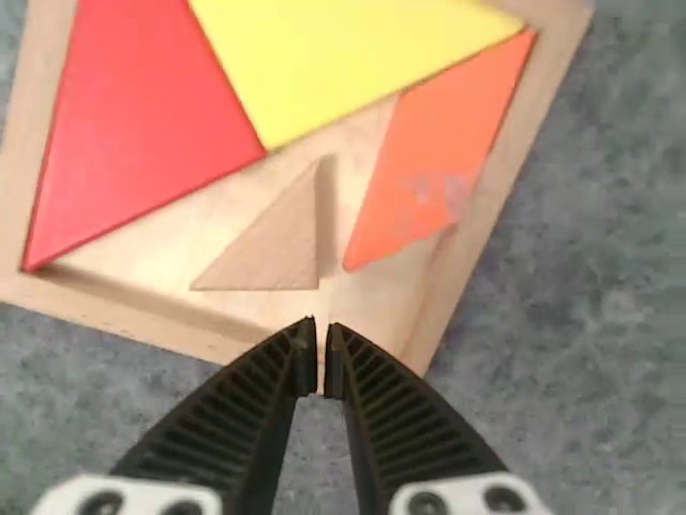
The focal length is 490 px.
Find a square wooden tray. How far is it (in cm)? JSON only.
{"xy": [64, 291], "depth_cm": 12.8}
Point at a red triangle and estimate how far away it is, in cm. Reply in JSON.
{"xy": [140, 119], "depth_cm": 11.6}
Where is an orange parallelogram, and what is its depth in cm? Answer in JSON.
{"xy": [434, 150], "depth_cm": 12.5}
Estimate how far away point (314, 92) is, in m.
0.118
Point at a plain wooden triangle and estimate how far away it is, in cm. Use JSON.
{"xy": [273, 241], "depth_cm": 13.0}
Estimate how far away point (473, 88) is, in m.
0.120
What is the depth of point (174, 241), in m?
0.132
